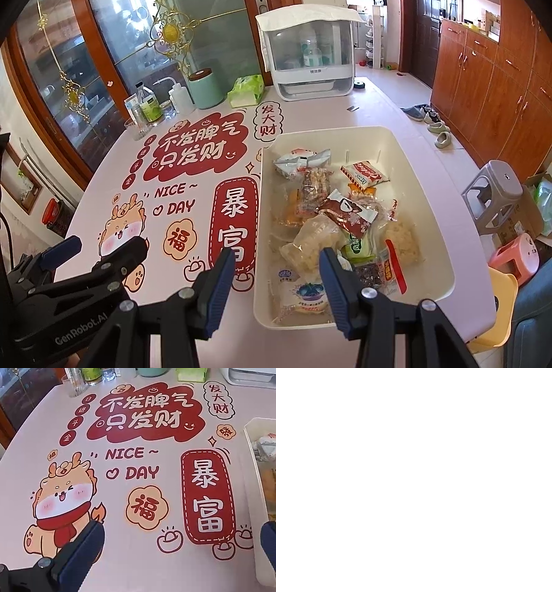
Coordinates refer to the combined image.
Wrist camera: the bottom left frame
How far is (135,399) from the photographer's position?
22.46 inches

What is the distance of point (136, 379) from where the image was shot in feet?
2.135

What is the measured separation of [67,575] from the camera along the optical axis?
7.5cm

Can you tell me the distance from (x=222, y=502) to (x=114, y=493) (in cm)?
21.3

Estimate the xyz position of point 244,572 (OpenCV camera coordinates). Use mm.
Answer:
(163, 154, 247)

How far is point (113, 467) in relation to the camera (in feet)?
1.398

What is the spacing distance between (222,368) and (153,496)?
50.3cm

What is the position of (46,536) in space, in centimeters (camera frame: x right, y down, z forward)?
(-20.2, 11.9, 36.6)

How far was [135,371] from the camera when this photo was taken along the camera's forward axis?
657 mm

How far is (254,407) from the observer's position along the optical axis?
0.451 metres

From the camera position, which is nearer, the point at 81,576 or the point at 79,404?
the point at 81,576

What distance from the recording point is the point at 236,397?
1.605ft

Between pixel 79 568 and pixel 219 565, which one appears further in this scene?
pixel 219 565

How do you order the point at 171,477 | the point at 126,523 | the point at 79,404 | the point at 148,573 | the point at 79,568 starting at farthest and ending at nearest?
the point at 79,404 > the point at 171,477 > the point at 126,523 > the point at 148,573 > the point at 79,568

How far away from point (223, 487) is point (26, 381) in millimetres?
1853

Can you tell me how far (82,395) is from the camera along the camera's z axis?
2.187ft

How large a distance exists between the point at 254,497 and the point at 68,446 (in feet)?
1.533
